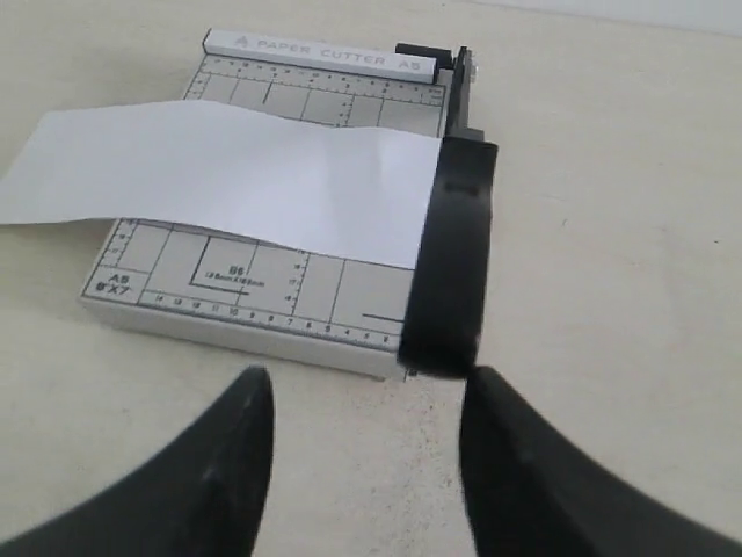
### What's the approach-axis offset to the paper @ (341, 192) from the fingertips?
Roughly 23.0 cm ahead of the tips.

### What lateral offset do the fingertips have to make up to be aligned with the paper?
Probably 1.3 cm left.

